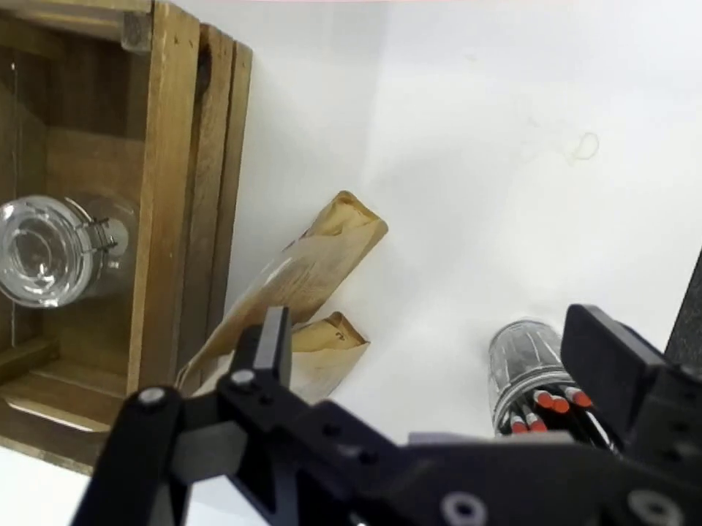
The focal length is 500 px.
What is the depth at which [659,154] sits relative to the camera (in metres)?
0.399

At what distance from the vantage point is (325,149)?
44.5 centimetres

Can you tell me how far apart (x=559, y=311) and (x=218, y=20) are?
1.286 feet

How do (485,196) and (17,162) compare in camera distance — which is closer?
(485,196)

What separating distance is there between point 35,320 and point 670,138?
0.611 meters

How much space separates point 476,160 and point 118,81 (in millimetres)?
339

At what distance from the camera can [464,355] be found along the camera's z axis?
0.456 m

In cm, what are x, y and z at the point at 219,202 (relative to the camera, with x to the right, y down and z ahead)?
(-11.5, -5.3, 43.0)

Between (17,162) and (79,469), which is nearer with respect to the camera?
(79,469)

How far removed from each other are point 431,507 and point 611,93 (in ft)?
1.349

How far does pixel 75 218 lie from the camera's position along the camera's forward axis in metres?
0.397

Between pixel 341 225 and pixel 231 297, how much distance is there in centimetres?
17.0

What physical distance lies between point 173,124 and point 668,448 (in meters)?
0.329

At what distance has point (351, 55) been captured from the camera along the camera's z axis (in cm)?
42.6

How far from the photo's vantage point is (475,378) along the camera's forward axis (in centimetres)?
45.7

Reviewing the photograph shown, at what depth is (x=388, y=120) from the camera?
0.431 meters

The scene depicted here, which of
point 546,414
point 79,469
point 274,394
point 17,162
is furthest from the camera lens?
point 17,162

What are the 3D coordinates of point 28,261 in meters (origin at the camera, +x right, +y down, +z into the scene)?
(-0.271, -0.001, 0.406)

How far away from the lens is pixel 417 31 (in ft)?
1.359

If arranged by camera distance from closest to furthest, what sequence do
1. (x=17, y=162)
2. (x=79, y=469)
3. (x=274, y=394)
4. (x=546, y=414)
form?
(x=274, y=394)
(x=546, y=414)
(x=79, y=469)
(x=17, y=162)

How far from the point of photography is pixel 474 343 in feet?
1.485

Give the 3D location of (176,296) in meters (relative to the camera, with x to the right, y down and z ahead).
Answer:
(-0.137, 0.026, 0.387)

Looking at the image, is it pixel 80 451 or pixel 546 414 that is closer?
pixel 546 414
